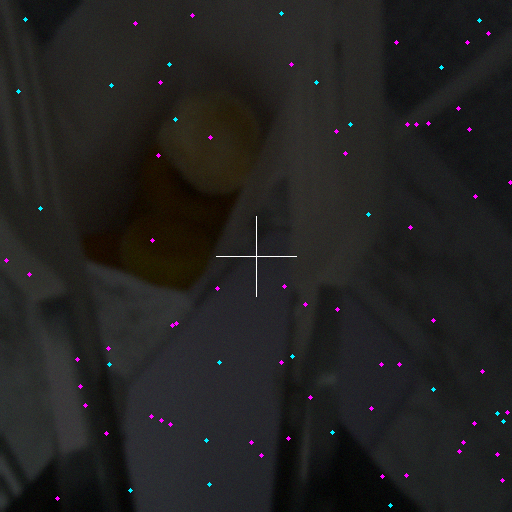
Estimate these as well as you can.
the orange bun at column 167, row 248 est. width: 6.6 cm
